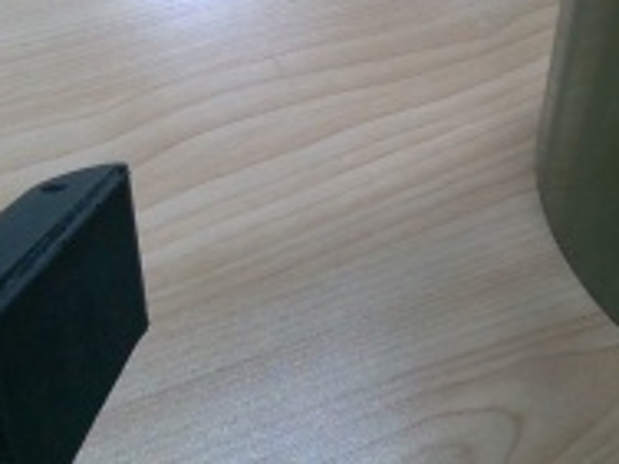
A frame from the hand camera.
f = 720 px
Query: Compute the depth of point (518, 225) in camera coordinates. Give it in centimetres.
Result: 19.3 centimetres.
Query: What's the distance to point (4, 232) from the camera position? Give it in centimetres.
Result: 8.5 centimetres.
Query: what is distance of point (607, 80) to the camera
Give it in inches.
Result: 5.7 inches.
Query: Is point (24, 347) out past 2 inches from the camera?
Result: Yes.
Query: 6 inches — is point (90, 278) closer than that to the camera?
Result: Yes.
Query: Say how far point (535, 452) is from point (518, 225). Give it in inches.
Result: 2.6 inches.
